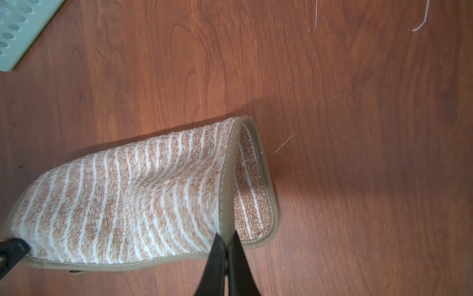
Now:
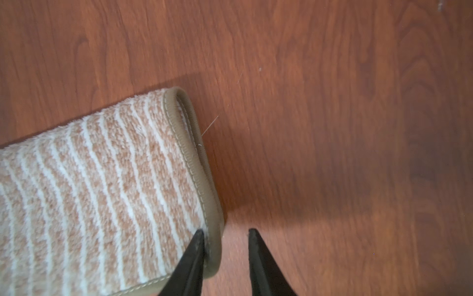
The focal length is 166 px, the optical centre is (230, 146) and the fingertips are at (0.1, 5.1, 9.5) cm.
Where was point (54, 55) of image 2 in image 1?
[171, 82]
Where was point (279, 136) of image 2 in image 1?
[351, 153]
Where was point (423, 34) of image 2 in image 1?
out of view
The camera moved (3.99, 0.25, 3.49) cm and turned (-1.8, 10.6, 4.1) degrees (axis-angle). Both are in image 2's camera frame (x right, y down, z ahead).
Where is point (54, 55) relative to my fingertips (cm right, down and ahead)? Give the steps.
In image 1: (171, 82)
Lens distortion: small
With the camera's turn undone = (171, 82) rotated by (1.8, -10.6, -4.1) degrees = (127, 76)
Shift in x = 127 - 54 = 73 px
Pixels from centre = 127 - 230 = -103 px
Depth = (focal length * move right - pixels from centre * move ahead) / shift = (166 * 3.99 - (-103) * 3.49) / 73 = (662.34 - (-359.47)) / 73 = 1021.81 / 73 = 14.0 cm
Right of the camera: about -14.9 cm
Down from the camera: about -7.2 cm
Offset = (right, down, depth) - fingertips = (-14.9, -7.2, 14.0) - (0.1, 5.1, 9.5) = (-15.0, -12.3, 4.5) cm
Between the fingers? no
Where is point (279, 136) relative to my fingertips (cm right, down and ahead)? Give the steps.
In image 1: (351, 153)
Lens distortion: small
With the camera's turn undone = (351, 153) rotated by (1.8, -10.6, -4.1) degrees = (309, 141)
Shift in x = 309 - 279 = 30 px
Pixels from centre = 309 - 230 = 79 px
Depth = (focal length * move right - pixels from centre * move ahead) / shift = (166 * 3.99 - 79 * 3.49) / 30 = (662.34 - 275.71) / 30 = 386.63 / 30 = 12.9 cm
Right of the camera = (x - centre x) * depth / focal length = (279 - 230) * 12.9 / 166 = 3.8 cm
Down from the camera = (y - centre y) * depth / focal length = (136 - 146) * 12.9 / 166 = -0.8 cm
Offset = (right, down, depth) - fingertips = (3.8, -0.8, 12.9) - (0.1, 5.1, 9.5) = (3.7, -5.9, 3.4) cm
Between the fingers? no
